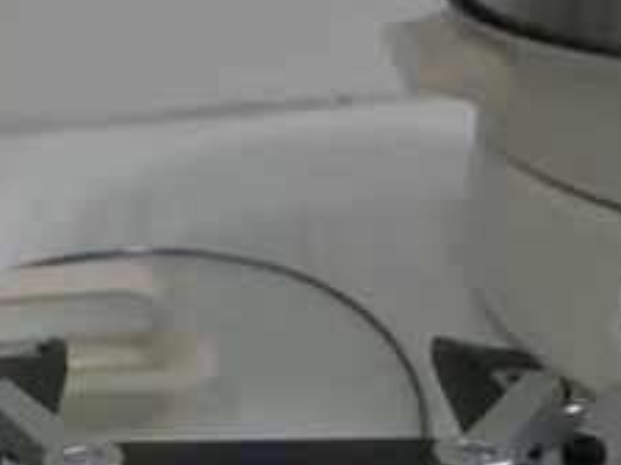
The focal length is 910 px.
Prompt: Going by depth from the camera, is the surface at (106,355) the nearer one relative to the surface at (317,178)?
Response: Yes.

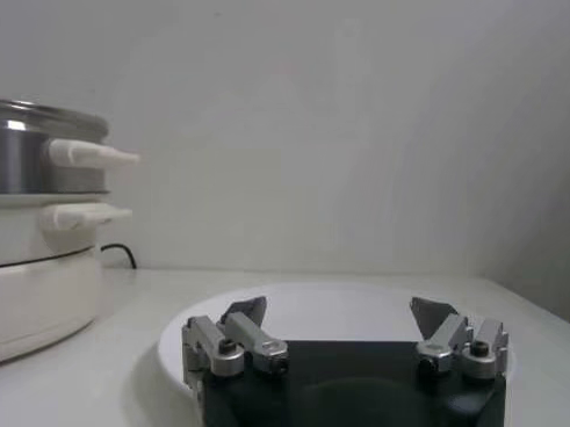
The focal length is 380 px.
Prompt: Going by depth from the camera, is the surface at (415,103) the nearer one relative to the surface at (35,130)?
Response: No.

